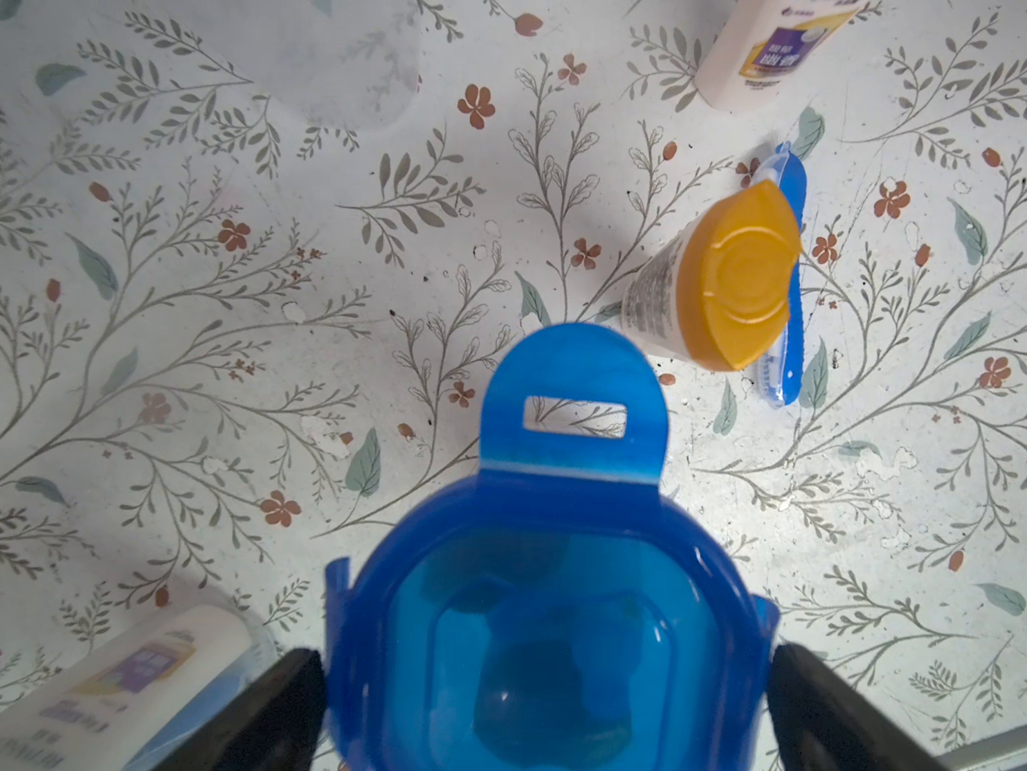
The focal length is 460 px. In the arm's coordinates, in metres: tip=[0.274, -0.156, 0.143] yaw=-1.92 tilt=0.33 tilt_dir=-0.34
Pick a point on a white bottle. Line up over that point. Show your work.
White bottle: pixel (778, 30)
Where the gripper would land: (560, 476)
Offset right in the image ≈ 0.078 m
Offset up in the image ≈ 0.163 m
Image right, in the arm's axes = (cos(yaw), sin(yaw)) = (cos(-1.92), sin(-1.92)) = (-0.342, -0.940)
Image up, in the arm's axes = (-sin(yaw), cos(yaw)) = (0.940, -0.342)
Move = offset right × image right + offset up × image up = 0.078 × (-0.342, -0.940) + 0.163 × (0.940, -0.342) = (0.127, -0.129) m
Goal = tip + move = (0.274, -0.156) + (0.127, -0.129) = (0.401, -0.285) m
Length of the move = √(0.127² + (-0.129)²) = 0.181 m
Lined up already (within 0.02 m)? 0.181 ≥ 0.02, so no
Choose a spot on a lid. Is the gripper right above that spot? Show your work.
Lid: pixel (740, 255)
Where the gripper would land: (560, 476)
Offset right in the image ≈ 0.046 m
Offset up in the image ≈ 0.083 m
Image right, in the arm's axes = (cos(yaw), sin(yaw)) = (cos(-1.92), sin(-1.92)) = (-0.342, -0.940)
Image up, in the arm's axes = (-sin(yaw), cos(yaw)) = (0.940, -0.342)
Move = offset right × image right + offset up × image up = 0.046 × (-0.342, -0.940) + 0.083 × (0.940, -0.342) = (0.062, -0.072) m
Goal = tip + move = (0.274, -0.156) + (0.062, -0.072) = (0.336, -0.228) m
Length of the move = √(0.062² + (-0.072)²) = 0.095 m
Lined up (within 0.02 m)? 0.095 ≥ 0.02, so no
